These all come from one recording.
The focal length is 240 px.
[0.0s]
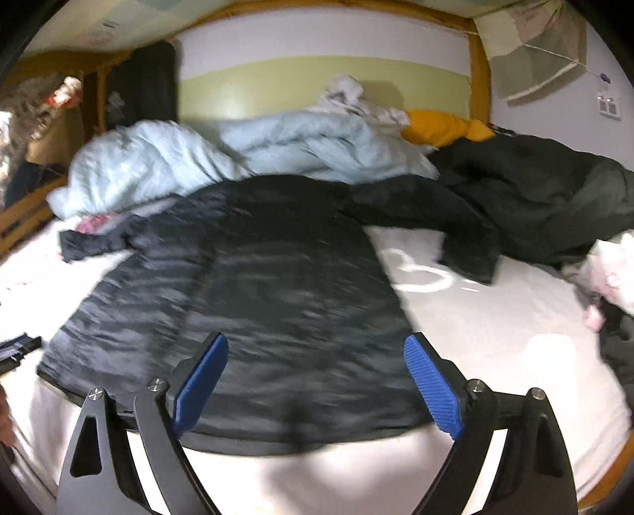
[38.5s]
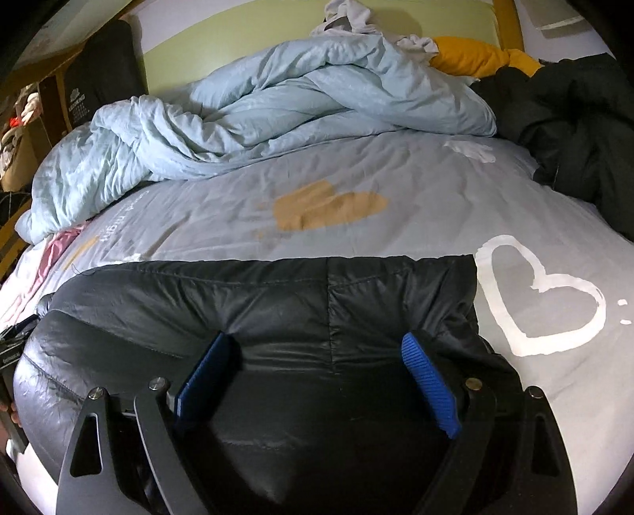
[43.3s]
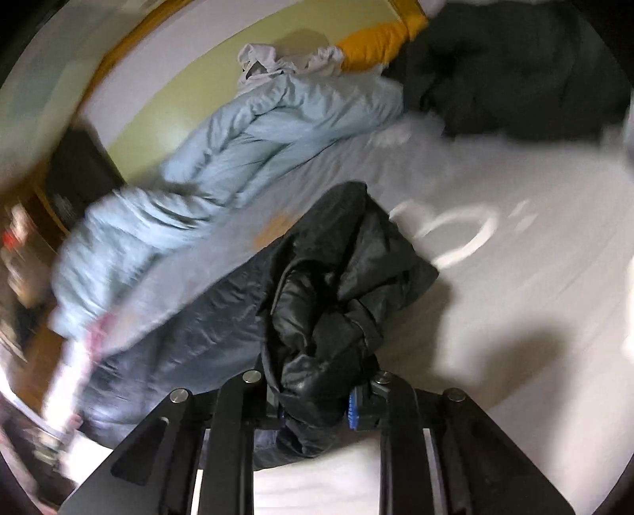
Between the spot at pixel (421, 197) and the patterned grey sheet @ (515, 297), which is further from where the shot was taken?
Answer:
The spot at pixel (421, 197), by depth.
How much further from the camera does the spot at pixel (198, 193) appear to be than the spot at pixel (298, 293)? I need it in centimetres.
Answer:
The spot at pixel (198, 193) sits 47.4 cm further back.
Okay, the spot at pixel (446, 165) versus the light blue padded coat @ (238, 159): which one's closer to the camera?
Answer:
It's the spot at pixel (446, 165).
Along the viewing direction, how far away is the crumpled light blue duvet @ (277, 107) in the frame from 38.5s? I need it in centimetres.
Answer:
The crumpled light blue duvet @ (277, 107) in the frame from 38.5s sits about 42.4 cm away.
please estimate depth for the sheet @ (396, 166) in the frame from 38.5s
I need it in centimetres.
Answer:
It's about 31.9 cm away.
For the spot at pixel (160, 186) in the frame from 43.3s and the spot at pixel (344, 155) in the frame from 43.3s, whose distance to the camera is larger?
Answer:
My answer is the spot at pixel (160, 186) in the frame from 43.3s.
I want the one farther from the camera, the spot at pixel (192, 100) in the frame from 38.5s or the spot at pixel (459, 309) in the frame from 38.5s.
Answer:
The spot at pixel (192, 100) in the frame from 38.5s lies farther out.
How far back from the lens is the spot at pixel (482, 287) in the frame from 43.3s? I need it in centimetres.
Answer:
Roughly 15.9 cm from the viewpoint.
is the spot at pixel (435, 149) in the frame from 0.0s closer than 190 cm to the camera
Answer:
Yes
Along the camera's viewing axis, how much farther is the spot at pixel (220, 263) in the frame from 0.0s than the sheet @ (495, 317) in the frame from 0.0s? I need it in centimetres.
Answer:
My estimate is 12.0 cm.
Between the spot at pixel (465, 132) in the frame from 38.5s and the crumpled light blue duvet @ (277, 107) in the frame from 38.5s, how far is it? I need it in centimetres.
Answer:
Roughly 41.3 cm.
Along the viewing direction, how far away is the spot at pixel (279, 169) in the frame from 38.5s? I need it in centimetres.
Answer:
Estimated at 38.4 cm.
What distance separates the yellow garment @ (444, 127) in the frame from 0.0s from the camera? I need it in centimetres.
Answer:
Maybe 75.2 cm.
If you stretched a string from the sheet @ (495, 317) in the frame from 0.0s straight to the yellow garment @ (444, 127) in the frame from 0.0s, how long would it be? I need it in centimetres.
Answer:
Around 84.0 cm.
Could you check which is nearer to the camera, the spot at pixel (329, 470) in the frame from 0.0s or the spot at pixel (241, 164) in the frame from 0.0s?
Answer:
It looks like the spot at pixel (329, 470) in the frame from 0.0s is nearer.
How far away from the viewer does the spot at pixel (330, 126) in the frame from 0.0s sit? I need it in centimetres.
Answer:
The camera is 64.2 cm from the spot at pixel (330, 126) in the frame from 0.0s.
